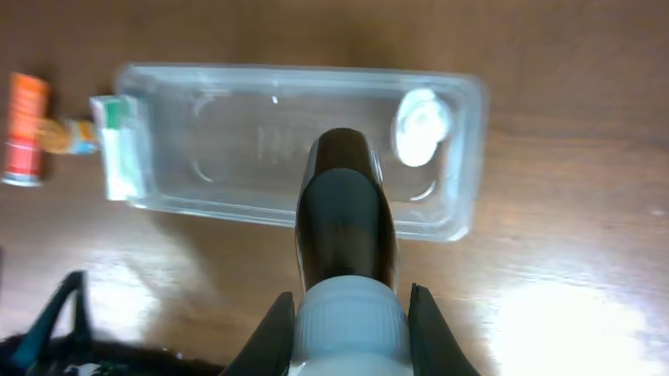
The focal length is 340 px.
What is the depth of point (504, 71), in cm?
34.0
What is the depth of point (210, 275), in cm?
43.6
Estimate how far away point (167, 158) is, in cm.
42.1
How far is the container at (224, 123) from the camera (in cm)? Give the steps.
Actual span ~ 18.1 cm
Opposite edges: (293, 225), (303, 68)
Span in pixels = sqrt((303 - 293)**2 + (225 - 68)**2) = 157 px
Distance from the camera = focal length * actual span / span in pixels = 340 * 18.1 / 157 = 39.2 cm
